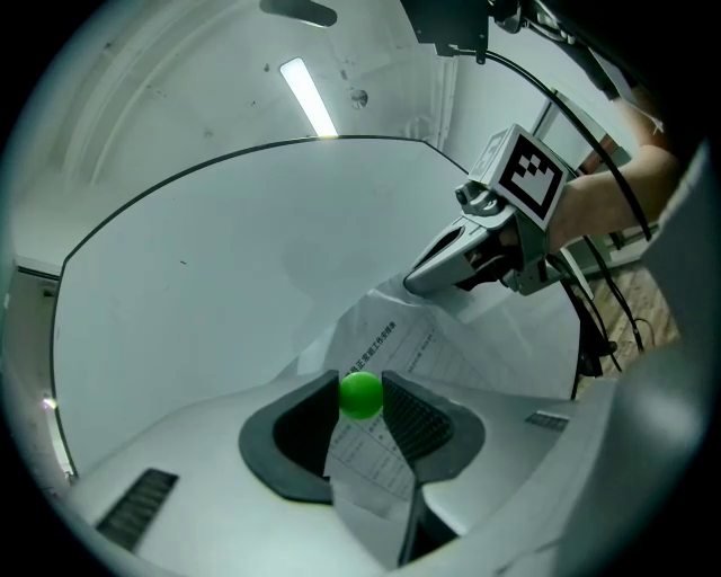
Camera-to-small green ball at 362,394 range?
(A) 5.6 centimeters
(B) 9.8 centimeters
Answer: (B) 9.8 centimeters
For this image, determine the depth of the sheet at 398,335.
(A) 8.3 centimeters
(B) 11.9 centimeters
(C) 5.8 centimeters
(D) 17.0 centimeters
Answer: (D) 17.0 centimeters
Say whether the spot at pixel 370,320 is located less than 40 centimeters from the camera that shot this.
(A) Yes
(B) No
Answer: (A) Yes
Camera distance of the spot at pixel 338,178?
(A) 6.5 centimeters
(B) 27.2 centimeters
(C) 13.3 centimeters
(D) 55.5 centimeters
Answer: (B) 27.2 centimeters
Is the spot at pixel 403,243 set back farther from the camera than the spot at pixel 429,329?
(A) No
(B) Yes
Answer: (B) Yes
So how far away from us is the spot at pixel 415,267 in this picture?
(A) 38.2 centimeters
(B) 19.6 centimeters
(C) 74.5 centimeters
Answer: (B) 19.6 centimeters
